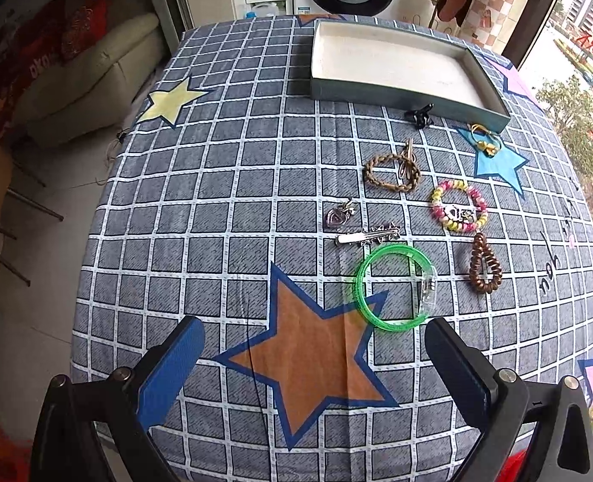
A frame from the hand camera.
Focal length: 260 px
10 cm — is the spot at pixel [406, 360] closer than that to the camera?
nope
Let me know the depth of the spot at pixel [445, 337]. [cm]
I'd estimate 8.6 cm.
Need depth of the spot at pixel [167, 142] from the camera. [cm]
I'd estimate 29.4 cm.
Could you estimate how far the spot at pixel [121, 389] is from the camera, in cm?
Approximately 6.1 cm.
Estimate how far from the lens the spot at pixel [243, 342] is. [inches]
Estimated at 8.3 in.
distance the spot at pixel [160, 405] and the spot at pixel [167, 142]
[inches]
About 12.3 in apart.
